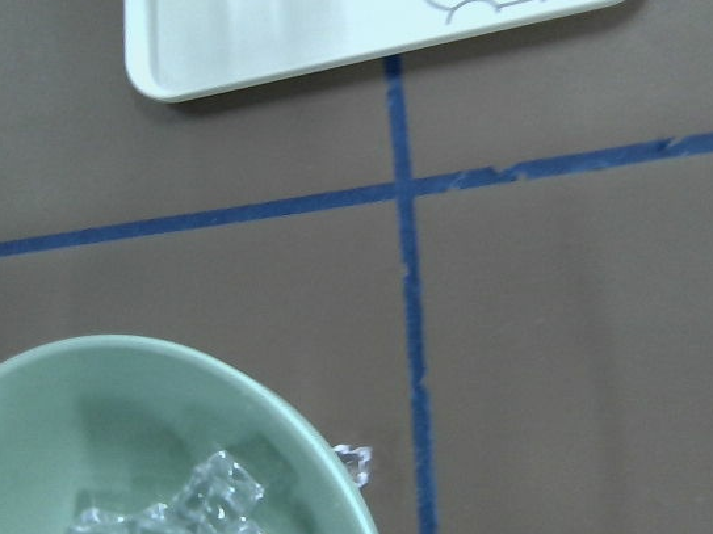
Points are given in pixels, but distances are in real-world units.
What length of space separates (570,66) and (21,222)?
35.3 cm

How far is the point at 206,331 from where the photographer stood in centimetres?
35.5

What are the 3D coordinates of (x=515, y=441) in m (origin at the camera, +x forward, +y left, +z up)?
(0.307, -0.079, -0.087)

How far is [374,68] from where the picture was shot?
351 mm

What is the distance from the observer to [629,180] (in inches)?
12.23

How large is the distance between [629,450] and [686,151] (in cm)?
14.9

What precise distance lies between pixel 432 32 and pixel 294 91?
0.086m

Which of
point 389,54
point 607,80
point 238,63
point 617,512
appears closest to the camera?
point 617,512

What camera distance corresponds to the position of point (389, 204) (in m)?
0.339

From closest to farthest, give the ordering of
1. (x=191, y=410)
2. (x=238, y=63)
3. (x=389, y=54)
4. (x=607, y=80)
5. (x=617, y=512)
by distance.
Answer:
(x=191, y=410)
(x=617, y=512)
(x=607, y=80)
(x=389, y=54)
(x=238, y=63)

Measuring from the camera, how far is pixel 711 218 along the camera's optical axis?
30.0 cm

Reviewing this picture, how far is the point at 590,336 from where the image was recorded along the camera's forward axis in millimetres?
305

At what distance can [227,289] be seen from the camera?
13.99 inches

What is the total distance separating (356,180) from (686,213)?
168mm

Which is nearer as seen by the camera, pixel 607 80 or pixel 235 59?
pixel 607 80

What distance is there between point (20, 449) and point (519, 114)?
10.88 inches

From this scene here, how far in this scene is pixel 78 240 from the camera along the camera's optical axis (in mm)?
386

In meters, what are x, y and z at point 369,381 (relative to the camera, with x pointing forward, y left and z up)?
(0.328, -0.007, -0.062)

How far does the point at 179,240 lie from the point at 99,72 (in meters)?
0.133

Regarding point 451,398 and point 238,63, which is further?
point 238,63

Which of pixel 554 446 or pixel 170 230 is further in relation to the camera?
pixel 170 230

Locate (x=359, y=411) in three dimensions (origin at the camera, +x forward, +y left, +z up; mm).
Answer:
(327, -1, -78)

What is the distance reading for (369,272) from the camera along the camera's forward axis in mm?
336
